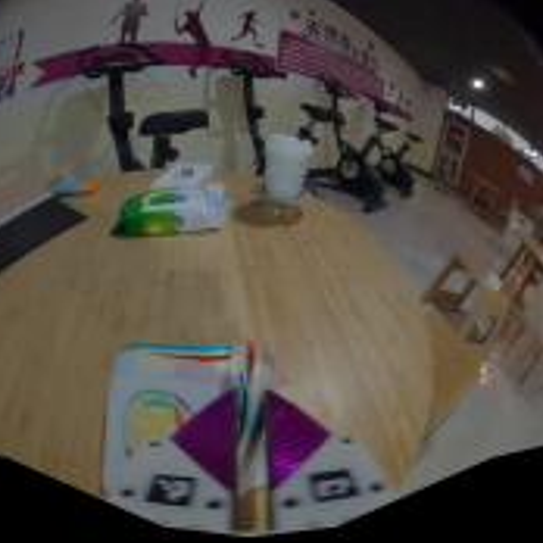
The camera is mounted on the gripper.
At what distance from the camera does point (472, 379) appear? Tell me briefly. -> Looks like 0.69m.
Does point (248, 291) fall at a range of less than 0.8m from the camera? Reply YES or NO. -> YES
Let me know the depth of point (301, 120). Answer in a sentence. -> It's roughly 2.84m from the lens.
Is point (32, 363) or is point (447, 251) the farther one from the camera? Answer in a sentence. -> The farther one is point (447, 251).
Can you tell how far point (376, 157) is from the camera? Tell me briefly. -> About 4.38m.
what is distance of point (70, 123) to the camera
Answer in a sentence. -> That's 1.25m.
